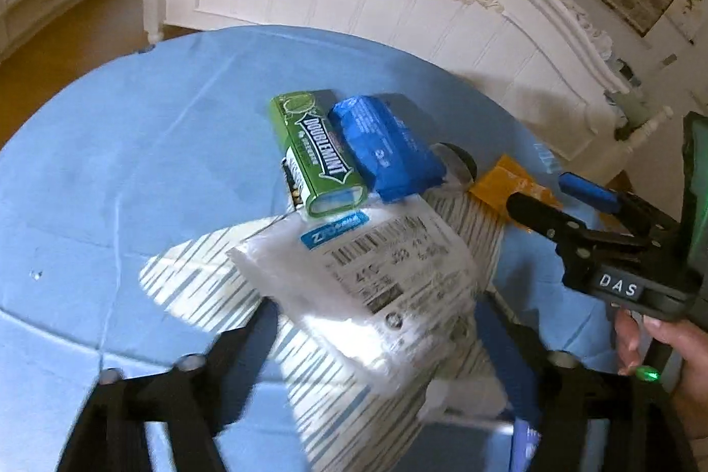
Horizontal centring check: should the orange wrapper move left or right, with the camera held still?
Answer:
left
To bring the orange wrapper to the green package, is the motion to the right or to the left in the image?
Answer:
left
Is the green package narrow enough for a 0.6 in grip? (Y/N)
Answer:
N
Compared to the orange wrapper, which way vertically is the striped cloth at 354,433 in the image, down or up?
Answer:
down
Going by the photo, to move the orange wrapper to where the striped cloth at 354,433 is, would you go right or left?
Answer:
left
Which way, up or down in the image, would the striped cloth at 354,433 have to slide to end up at the green package?
Answer:
up
